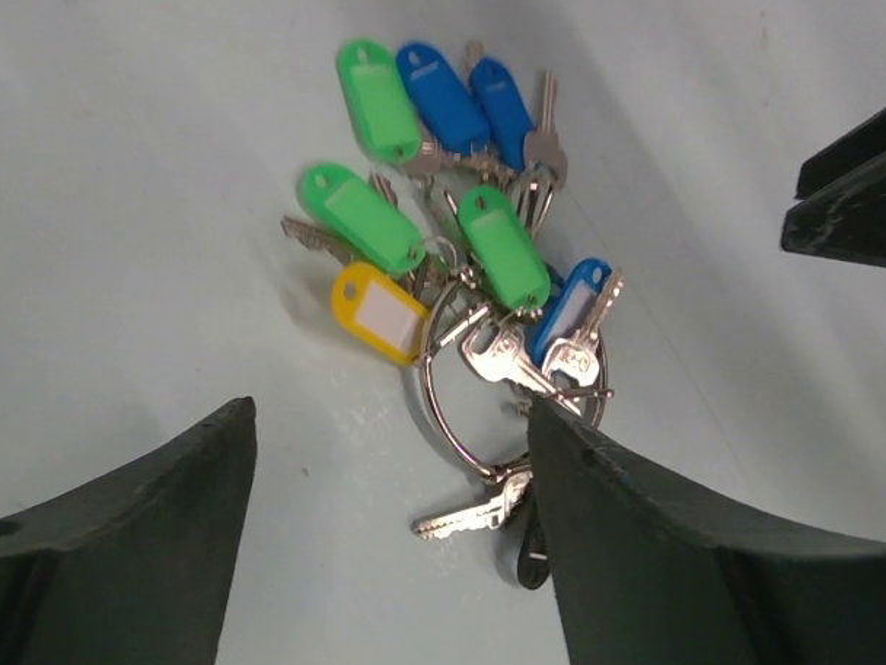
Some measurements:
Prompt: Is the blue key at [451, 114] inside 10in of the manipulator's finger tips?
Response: Yes.

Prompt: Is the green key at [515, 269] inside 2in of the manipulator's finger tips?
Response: No.

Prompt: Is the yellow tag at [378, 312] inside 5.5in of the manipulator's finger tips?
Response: Yes.

